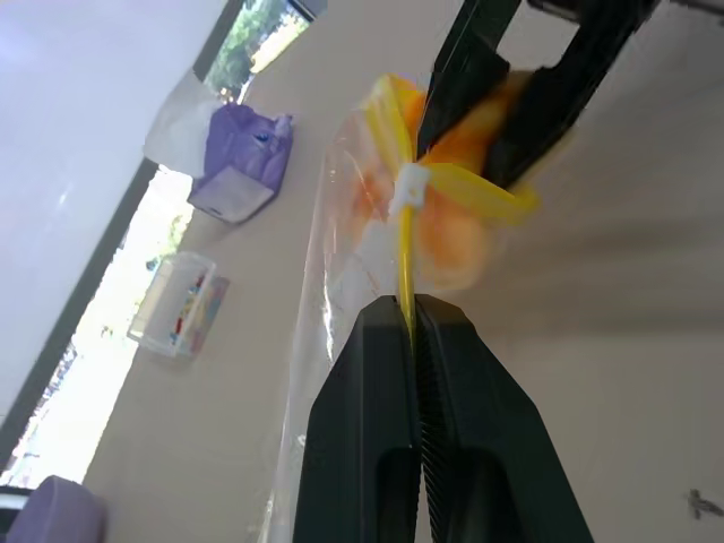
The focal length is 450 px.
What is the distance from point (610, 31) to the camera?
4.90 inches

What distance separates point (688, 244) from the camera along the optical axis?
6.04 inches

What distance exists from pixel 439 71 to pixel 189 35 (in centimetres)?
93.2

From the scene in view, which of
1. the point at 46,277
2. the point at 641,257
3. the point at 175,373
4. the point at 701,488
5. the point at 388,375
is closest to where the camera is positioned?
the point at 388,375

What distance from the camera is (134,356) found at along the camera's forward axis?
543 mm

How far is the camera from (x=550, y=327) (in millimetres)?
177

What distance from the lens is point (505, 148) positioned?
0.139 metres

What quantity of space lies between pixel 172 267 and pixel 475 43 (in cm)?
42.6

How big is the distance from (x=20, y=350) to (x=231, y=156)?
1.650 ft

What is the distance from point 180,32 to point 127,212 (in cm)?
38.9

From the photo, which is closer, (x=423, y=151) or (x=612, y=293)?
(x=423, y=151)

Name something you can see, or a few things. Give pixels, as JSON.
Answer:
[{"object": "clear plastic bag", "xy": [341, 294]}]

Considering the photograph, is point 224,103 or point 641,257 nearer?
point 641,257

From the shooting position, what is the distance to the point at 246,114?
1.406ft

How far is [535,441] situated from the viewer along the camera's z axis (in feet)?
0.204

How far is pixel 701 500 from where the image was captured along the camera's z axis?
12.4 centimetres

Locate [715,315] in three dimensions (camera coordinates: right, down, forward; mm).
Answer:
(112, 12, 140)

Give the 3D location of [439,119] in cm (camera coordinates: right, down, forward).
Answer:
(2.3, -4.7, 13.2)
